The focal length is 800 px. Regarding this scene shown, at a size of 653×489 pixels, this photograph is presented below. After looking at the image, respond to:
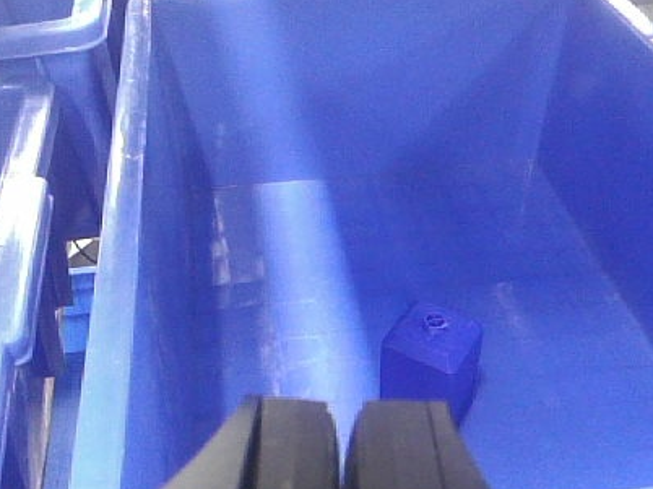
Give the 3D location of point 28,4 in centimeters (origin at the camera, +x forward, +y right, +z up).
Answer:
(76.2, -27.9, 22.5)

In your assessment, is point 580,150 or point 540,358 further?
point 580,150

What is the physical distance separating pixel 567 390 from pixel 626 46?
0.233 meters

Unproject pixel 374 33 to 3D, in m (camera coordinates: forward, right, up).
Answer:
(0.619, 0.037, 0.161)

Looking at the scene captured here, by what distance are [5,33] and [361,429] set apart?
457 mm

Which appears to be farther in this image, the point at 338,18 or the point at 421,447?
the point at 338,18

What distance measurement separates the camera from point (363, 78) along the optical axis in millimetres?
640

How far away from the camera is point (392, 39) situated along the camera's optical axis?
0.624m

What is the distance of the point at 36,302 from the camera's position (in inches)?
13.95

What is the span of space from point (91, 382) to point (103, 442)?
0.028m

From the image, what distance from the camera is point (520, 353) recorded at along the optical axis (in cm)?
53.0

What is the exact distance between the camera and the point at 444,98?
0.660m

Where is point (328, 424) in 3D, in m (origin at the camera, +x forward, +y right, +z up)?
(0.116, 0.000, -0.026)

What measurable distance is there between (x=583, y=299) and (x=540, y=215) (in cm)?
10.3

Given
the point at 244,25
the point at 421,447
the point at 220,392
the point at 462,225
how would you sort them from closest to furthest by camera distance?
the point at 421,447 < the point at 220,392 < the point at 244,25 < the point at 462,225

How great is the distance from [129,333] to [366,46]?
374 mm

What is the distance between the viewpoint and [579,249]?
616 mm

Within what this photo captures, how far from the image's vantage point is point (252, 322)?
21.87 inches

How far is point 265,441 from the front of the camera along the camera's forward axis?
11.1cm

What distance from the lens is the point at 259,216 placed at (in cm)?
65.4

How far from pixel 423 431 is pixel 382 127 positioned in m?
0.573

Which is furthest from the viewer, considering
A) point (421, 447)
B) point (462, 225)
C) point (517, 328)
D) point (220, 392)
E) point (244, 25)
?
point (462, 225)

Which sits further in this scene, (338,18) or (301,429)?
(338,18)
